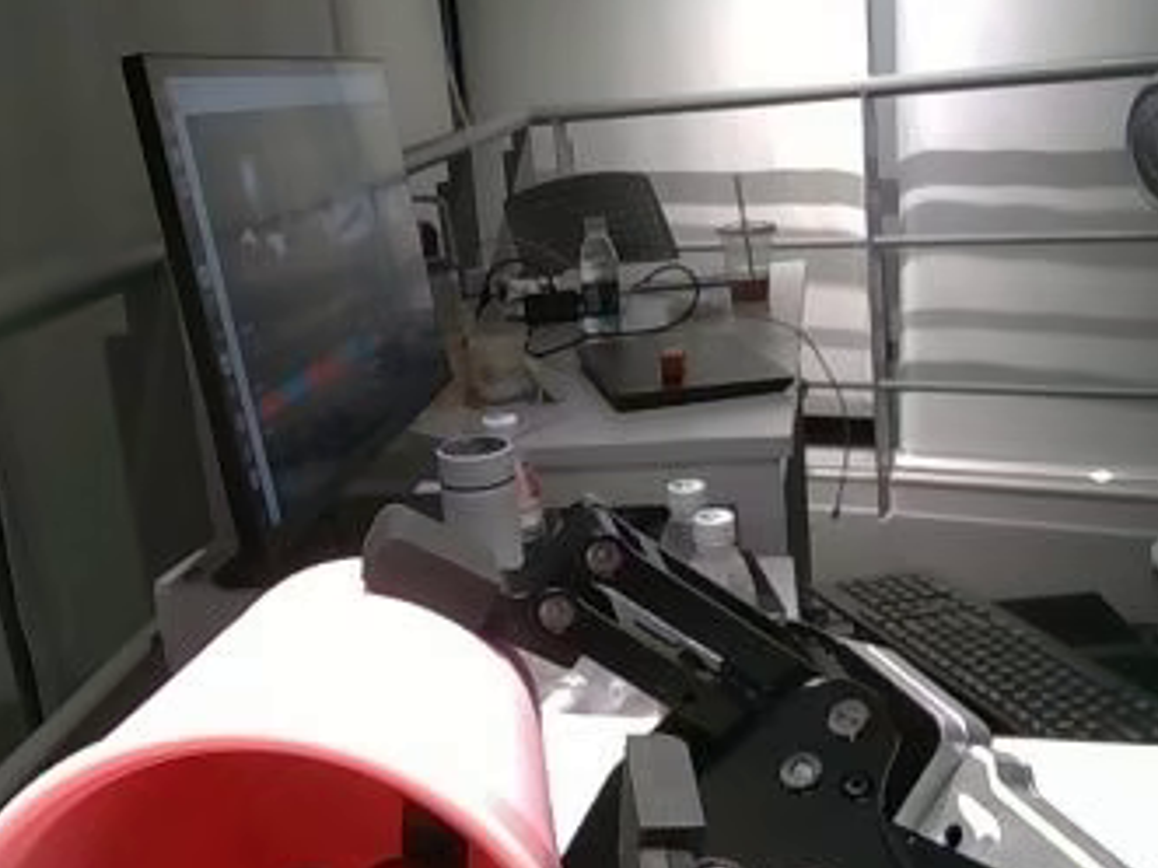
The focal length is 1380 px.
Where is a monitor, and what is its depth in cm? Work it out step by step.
Position in the image: (281, 180)
Opposite edges: (251, 61), (349, 477)
Size in the image = √((349 − 251)² + (477 − 61)²) = 427 px
Real size ≈ 34.7 cm
Depth = focal length × real size ÷ size in the image = 1380 × 34.7 ÷ 427 = 112.1 cm
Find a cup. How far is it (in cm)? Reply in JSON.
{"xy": [341, 712], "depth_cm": 14.7}
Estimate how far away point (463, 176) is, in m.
2.868
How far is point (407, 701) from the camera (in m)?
0.154
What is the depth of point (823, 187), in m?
2.982
